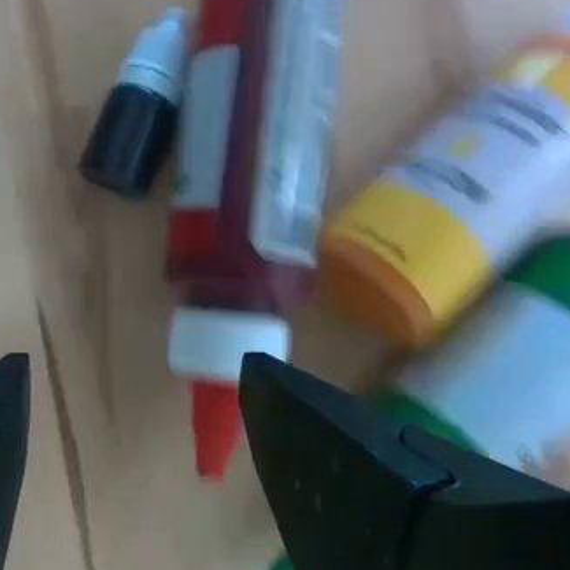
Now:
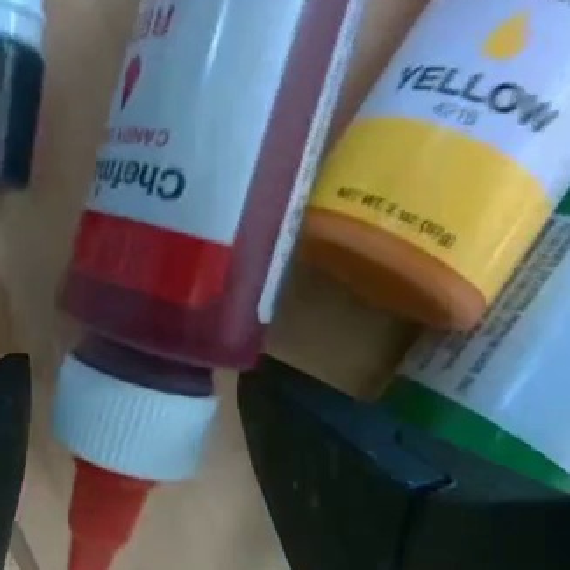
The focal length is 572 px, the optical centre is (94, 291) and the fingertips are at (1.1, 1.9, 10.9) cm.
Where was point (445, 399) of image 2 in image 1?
[412, 395]
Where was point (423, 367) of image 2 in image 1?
[402, 372]
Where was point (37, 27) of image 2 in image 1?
[176, 89]
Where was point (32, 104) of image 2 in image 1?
[164, 138]
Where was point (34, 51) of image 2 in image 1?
[170, 107]
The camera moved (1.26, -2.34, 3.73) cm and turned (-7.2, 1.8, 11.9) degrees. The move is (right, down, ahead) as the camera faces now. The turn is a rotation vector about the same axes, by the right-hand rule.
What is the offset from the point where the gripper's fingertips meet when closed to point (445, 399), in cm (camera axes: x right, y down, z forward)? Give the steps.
Same point in image 1: (412, 395)
Lens distortion: small
Without the rotation = (412, 395) rotated by (7.2, -1.8, -11.9) degrees = (394, 257)
Disparity in y = 257 − 399 = -142 px
Pixels from centre = 257 − 291 = -34 px
Depth = (focal length × move down − pixels from centre × move ahead) / disparity = (572 × (-2.34) − (-34) × 3.73) / (-142) = (-1338.48 − (-126.82)) / (-142) = -1211.66 / (-142) = 8.5 cm
Right of the camera = (x − centre x) × depth / focal length = (445 − 94) × 8.5 / 572 = 5.2 cm
Down from the camera = (y − centre y) × depth / focal length = (399 − 291) × 8.5 / 572 = 1.6 cm
Offset = (right, down, depth) − fingertips = (5.2, 1.6, 8.5) − (1.1, 1.9, 10.9) = (4.1, -0.3, -2.4) cm
If I closed now, would that point be between the fingertips? maybe
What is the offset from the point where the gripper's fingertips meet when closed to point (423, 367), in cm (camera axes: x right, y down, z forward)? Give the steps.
Same point in image 1: (402, 372)
Lens distortion: small
Without the rotation = (402, 372) rotated by (7.2, -1.8, -11.9) degrees = (381, 237)
Disparity in y = 237 − 367 = -130 px
Pixels from centre = 237 − 291 = -54 px
Depth = (focal length × move down − pixels from centre × move ahead) / disparity = (572 × (-2.34) − (-54) × 3.73) / (-130) = (-1338.48 − (-201.42)) / (-130) = -1137.06 / (-130) = 8.7 cm
Right of the camera = (x − centre x) × depth / focal length = (423 − 94) × 8.7 / 572 = 5.0 cm
Down from the camera = (y − centre y) × depth / focal length = (367 − 291) × 8.7 / 572 = 1.2 cm
Offset = (right, down, depth) − fingertips = (5.0, 1.2, 8.7) − (1.1, 1.9, 10.9) = (3.9, -0.7, -2.2) cm
If I closed now, would that point be between the fingertips? maybe
